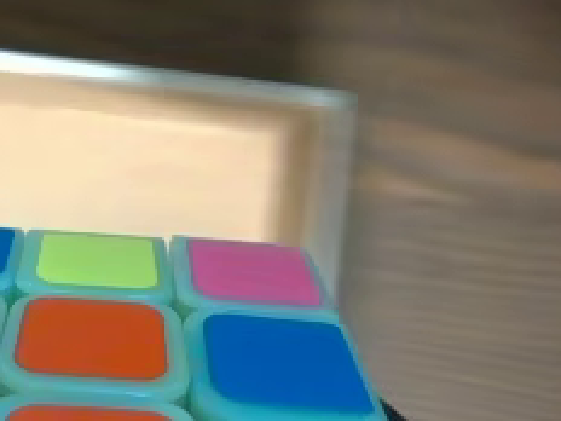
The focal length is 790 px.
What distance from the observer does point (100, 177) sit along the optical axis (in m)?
0.28

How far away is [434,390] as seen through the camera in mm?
297

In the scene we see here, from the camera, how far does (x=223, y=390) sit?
0.08 meters

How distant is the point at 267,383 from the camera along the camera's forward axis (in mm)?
79

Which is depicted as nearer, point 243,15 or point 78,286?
point 78,286

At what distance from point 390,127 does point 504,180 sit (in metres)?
0.04

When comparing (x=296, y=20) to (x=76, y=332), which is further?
(x=296, y=20)

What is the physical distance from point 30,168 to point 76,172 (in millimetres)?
17

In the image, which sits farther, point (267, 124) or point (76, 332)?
point (267, 124)

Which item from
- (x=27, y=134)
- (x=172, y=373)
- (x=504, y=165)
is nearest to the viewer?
(x=172, y=373)

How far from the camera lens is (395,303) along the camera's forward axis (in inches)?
11.64

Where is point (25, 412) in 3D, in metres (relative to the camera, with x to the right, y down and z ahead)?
(-0.022, 0.018, 0.067)

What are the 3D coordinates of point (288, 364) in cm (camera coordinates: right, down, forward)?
(0.0, 1.5, 8.2)

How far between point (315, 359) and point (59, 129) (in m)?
0.22

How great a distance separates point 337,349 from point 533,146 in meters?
0.23

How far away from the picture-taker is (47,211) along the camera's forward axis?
27.9 centimetres

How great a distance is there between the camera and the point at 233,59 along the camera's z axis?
0.29 m

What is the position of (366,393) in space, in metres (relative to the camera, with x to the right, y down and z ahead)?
(0.008, 0.017, 0.081)

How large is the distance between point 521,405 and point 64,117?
187 mm

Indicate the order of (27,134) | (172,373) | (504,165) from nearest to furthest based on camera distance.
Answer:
(172,373) < (27,134) < (504,165)

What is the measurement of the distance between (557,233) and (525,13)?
77 mm

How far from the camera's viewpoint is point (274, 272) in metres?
0.10

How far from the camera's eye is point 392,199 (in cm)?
29.5
